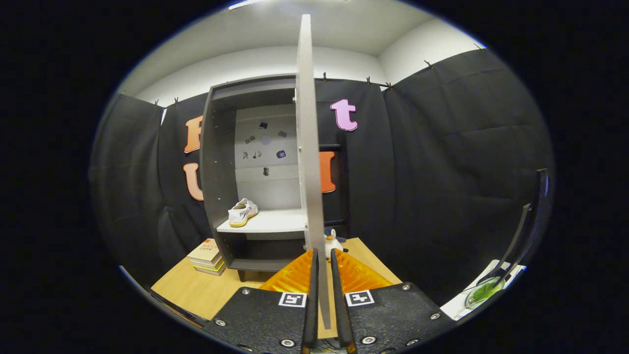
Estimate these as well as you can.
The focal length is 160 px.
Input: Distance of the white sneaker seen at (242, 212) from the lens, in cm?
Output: 52.6 cm
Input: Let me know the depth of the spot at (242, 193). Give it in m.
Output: 0.744 m
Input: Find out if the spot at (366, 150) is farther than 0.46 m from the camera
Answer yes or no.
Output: yes
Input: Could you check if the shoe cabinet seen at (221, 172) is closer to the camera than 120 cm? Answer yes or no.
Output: yes
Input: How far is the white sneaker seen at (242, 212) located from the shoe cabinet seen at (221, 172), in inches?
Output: 8.6 in
